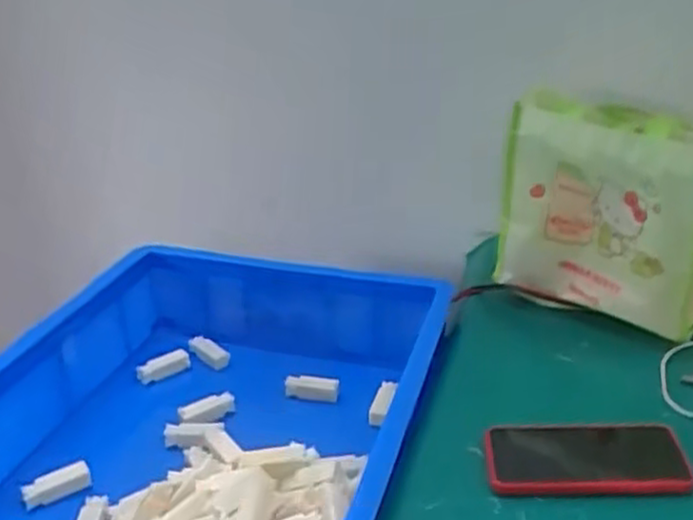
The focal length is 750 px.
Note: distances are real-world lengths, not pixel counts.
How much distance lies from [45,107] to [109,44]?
262 mm

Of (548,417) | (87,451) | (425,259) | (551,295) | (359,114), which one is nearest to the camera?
(359,114)

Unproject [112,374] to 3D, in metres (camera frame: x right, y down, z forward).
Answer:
(-0.283, 0.139, 0.929)

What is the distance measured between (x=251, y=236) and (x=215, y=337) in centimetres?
15.3

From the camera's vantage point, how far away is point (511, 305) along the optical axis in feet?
2.982

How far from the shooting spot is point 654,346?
793mm

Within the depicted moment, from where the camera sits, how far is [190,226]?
1.126 meters

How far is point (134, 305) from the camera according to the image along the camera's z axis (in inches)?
39.51

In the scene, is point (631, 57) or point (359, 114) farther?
point (631, 57)

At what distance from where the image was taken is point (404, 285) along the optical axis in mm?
912

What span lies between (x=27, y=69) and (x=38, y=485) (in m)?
0.465

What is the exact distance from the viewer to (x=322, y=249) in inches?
41.65

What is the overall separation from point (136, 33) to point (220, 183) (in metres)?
0.326

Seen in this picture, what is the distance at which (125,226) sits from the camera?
1195mm

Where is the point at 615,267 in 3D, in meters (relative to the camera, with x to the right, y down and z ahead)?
(0.294, 0.008, 0.809)

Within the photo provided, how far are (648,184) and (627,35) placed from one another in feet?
0.494

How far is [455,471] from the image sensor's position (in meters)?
0.649

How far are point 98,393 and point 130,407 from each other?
4.5cm

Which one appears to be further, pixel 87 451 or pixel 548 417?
pixel 87 451

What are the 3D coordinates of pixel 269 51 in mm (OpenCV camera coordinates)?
(-55, -150, 547)

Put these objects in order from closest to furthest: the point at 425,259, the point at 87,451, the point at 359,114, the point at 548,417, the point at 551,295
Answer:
the point at 359,114 < the point at 548,417 < the point at 87,451 < the point at 551,295 < the point at 425,259

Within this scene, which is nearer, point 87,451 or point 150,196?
point 87,451

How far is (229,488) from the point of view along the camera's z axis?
673mm
